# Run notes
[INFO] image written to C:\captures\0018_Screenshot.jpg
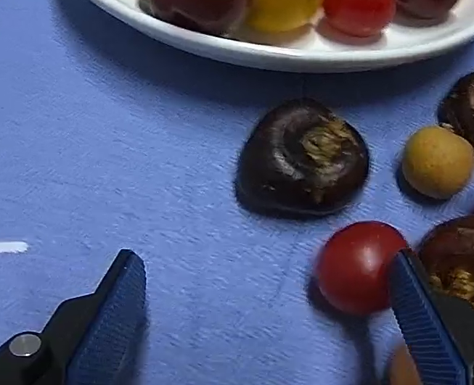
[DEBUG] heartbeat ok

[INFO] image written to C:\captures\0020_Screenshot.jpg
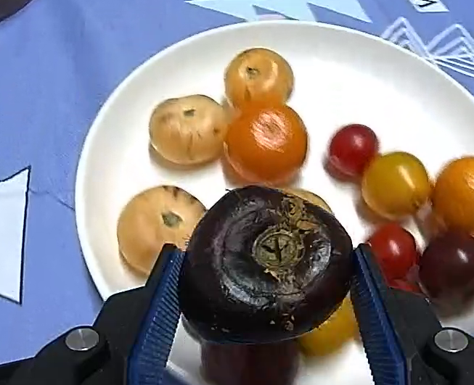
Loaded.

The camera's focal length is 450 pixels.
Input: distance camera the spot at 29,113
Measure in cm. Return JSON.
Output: {"value_cm": 29.2}
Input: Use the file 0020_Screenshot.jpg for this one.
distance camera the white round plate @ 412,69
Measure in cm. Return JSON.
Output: {"value_cm": 28.8}
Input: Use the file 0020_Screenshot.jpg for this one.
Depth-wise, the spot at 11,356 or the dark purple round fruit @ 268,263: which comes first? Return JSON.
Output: {"value": "dark purple round fruit @ 268,263"}
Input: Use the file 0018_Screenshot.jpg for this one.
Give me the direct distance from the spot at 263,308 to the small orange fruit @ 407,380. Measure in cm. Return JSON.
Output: {"value_cm": 5.2}
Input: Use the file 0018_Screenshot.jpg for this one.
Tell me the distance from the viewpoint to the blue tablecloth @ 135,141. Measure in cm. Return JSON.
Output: {"value_cm": 17.0}
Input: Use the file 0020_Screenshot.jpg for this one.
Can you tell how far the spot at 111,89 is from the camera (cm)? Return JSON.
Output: {"value_cm": 30.7}
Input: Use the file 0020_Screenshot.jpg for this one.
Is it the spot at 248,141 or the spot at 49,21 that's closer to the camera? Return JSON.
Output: {"value": "spot at 248,141"}
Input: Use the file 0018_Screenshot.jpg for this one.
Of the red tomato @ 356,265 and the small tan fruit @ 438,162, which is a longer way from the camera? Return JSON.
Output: {"value": "small tan fruit"}
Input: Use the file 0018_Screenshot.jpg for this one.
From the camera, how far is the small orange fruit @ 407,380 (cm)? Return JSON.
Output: {"value_cm": 11.7}
